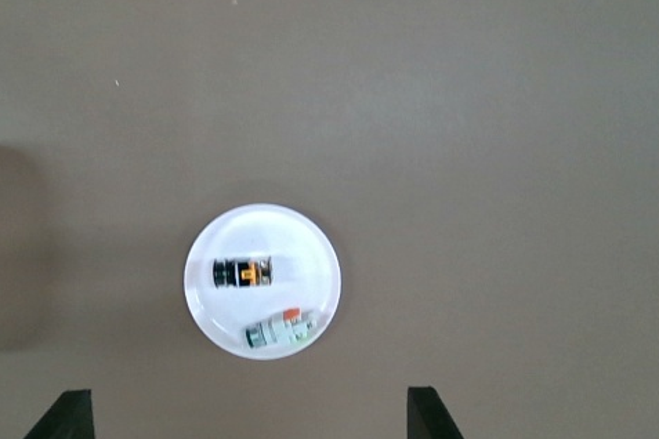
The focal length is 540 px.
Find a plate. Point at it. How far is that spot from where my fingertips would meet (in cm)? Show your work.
Where the fingertips would meet: pixel (249, 398), depth: about 16.4 cm
Plate: pixel (234, 294), depth: about 64.5 cm
Forward = object depth - fingertip depth = 64.5 - 16.4 = 48.1 cm
Right of the fingertips: about -5.0 cm
Down from the fingertips: about 5.0 cm
Straight-line distance = sqrt(forward^2 + right^2 + down^2) = sqrt(48.1^2 + (-5.0)^2 + 5.0^2) = 48.6 cm
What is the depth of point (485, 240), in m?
0.64
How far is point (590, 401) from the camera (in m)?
0.65
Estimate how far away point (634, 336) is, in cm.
64.1
